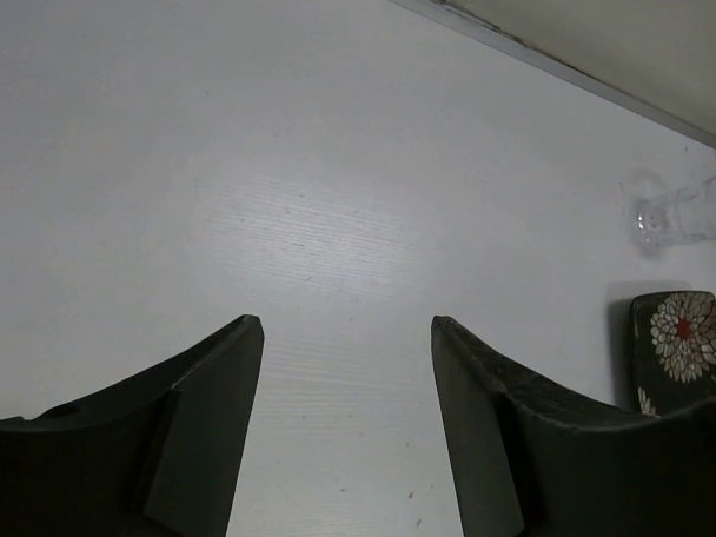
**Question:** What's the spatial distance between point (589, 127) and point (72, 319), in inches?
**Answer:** 24.1 in

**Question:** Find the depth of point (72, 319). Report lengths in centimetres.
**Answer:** 32.4 cm

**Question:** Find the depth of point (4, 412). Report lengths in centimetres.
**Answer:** 30.2 cm

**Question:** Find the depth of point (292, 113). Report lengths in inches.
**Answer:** 16.3 in

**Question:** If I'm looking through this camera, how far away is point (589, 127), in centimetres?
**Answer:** 59.4 cm

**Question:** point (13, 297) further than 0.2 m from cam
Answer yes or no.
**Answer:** yes

